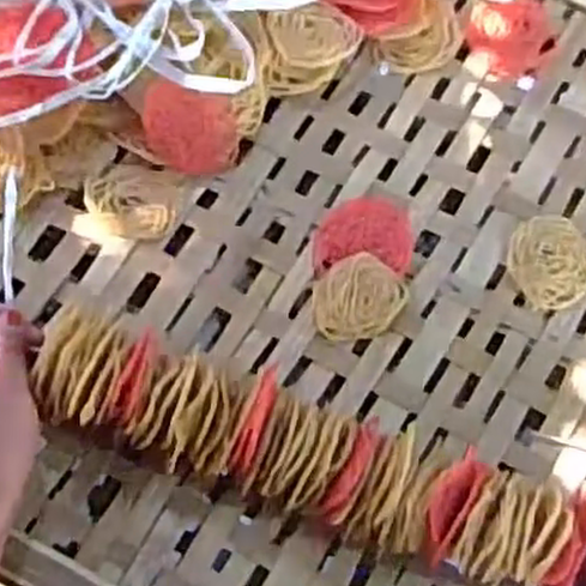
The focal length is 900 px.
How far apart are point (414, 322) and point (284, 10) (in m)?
0.26

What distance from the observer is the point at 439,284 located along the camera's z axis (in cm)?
63.8

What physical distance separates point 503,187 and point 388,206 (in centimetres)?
8.6

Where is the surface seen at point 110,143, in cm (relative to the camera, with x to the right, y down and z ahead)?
(-13.2, -10.7, 67.1)

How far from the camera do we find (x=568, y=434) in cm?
59.7

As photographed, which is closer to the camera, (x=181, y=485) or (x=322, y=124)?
(x=181, y=485)

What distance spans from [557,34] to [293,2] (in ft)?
0.68

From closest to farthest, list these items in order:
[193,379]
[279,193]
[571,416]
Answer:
[193,379], [571,416], [279,193]

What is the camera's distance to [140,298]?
2.079 ft

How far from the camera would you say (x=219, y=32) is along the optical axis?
688 millimetres

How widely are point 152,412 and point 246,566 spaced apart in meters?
0.11

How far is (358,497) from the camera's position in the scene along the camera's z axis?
51.8cm

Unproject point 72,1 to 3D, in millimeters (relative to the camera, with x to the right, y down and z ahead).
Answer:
(-153, -201, 653)

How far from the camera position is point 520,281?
24.97 inches

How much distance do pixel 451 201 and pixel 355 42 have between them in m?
0.15

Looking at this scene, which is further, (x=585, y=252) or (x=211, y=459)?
(x=585, y=252)

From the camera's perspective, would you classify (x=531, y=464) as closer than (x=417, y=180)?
Yes

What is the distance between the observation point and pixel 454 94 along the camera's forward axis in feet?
2.31

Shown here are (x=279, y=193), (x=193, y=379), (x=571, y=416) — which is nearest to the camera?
(x=193, y=379)

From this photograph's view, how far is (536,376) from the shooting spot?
61.0 centimetres

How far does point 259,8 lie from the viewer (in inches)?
27.30

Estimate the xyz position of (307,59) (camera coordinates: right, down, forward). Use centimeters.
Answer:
(1.1, -17.4, 69.9)

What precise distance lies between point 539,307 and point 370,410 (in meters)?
0.14
